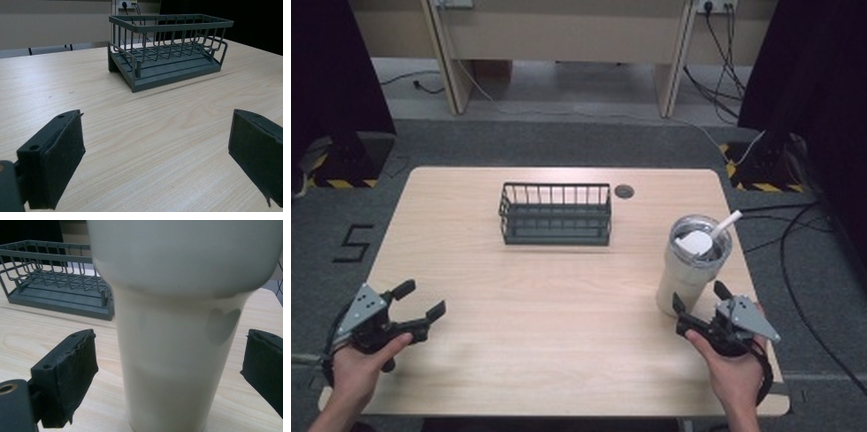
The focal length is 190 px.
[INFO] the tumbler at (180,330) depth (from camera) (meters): 0.092
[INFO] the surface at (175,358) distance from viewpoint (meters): 0.102
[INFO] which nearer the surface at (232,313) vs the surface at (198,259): surface at (198,259)
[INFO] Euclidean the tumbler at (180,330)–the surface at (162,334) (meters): 0.010
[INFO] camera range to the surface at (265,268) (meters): 0.077
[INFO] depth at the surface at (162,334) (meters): 0.095
